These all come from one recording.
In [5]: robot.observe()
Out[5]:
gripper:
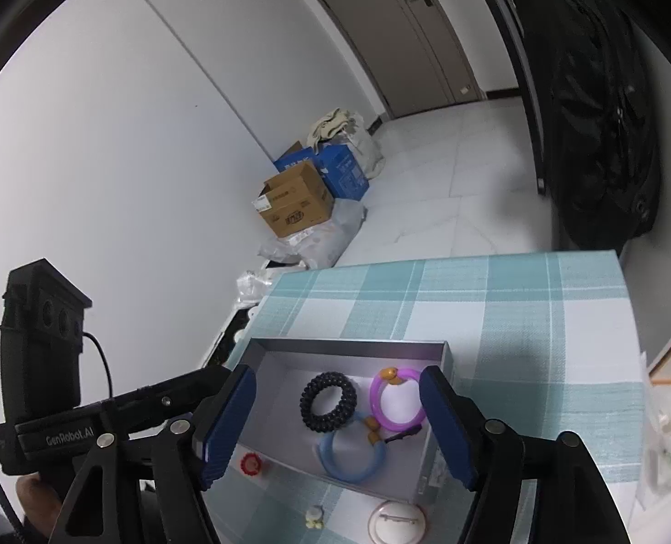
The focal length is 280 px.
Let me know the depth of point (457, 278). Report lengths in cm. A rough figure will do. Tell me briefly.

Depth: 26 centimetres.

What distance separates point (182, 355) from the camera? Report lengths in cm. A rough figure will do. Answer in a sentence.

It's 91 centimetres away.

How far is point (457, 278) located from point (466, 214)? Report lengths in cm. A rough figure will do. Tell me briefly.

About 79 centimetres, straight-line.

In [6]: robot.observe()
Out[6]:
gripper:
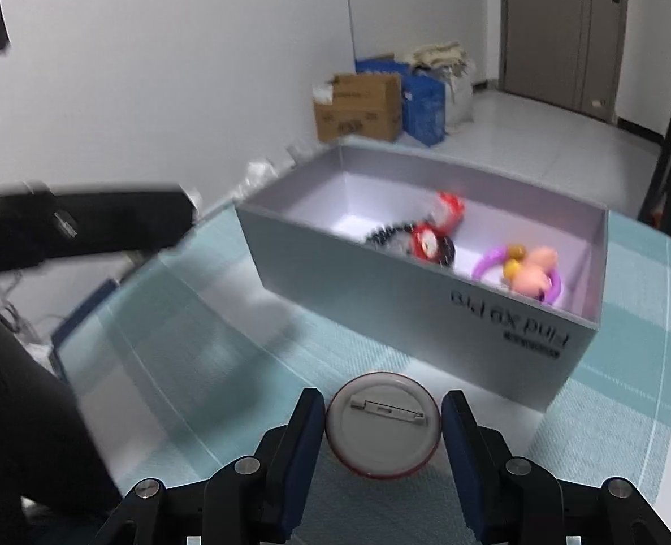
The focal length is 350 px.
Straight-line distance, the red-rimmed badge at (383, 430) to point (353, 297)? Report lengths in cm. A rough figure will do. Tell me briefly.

~7 centimetres

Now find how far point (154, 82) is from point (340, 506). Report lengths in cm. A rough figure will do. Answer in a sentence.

I'd say 99 centimetres.

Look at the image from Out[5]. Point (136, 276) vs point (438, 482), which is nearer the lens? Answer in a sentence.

Point (438, 482) is nearer.

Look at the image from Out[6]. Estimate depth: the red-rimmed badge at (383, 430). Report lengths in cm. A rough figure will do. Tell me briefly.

Maybe 11 centimetres.

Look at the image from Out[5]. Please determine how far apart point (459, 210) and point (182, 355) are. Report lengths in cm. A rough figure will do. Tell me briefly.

117 centimetres

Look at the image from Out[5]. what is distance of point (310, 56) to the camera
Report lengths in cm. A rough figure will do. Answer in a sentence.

The camera is 151 centimetres from point (310, 56).

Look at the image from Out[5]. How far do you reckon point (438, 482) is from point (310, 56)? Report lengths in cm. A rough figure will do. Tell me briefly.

roughly 213 centimetres

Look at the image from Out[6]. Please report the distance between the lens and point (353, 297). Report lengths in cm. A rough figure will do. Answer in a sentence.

I'd estimate 16 centimetres.

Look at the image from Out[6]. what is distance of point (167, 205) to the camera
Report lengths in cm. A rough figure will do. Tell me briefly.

About 9 centimetres.

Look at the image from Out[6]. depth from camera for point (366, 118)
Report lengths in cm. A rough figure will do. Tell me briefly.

103 centimetres or so.

